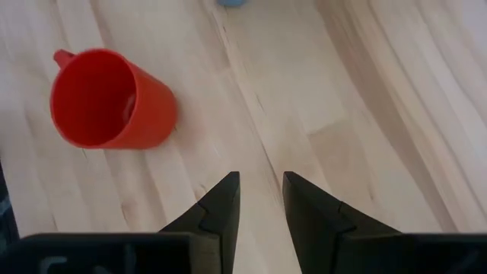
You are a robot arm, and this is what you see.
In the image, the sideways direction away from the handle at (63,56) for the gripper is right.
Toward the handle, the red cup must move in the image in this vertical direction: up.
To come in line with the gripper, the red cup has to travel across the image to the right.
